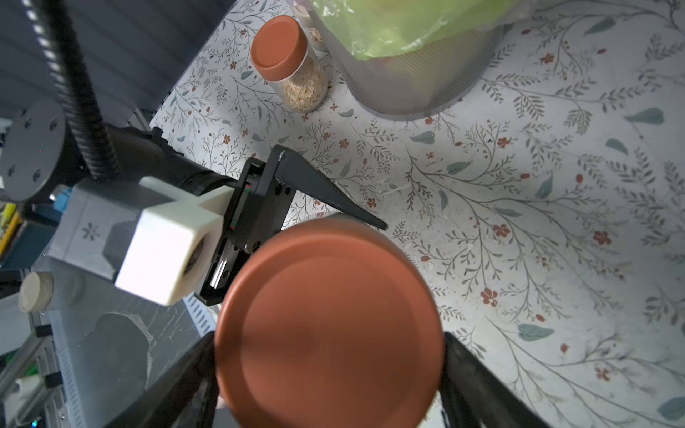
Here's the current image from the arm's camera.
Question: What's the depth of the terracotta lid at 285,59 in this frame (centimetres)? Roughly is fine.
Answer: About 32 cm

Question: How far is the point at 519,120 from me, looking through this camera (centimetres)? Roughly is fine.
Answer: About 31 cm

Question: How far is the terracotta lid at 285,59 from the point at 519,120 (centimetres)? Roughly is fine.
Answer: About 31 cm

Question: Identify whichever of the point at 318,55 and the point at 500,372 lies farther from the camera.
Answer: The point at 318,55

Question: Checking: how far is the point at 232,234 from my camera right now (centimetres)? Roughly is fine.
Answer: About 16 cm

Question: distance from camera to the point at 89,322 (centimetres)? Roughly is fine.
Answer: About 55 cm

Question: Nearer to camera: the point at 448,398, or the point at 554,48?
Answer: The point at 448,398

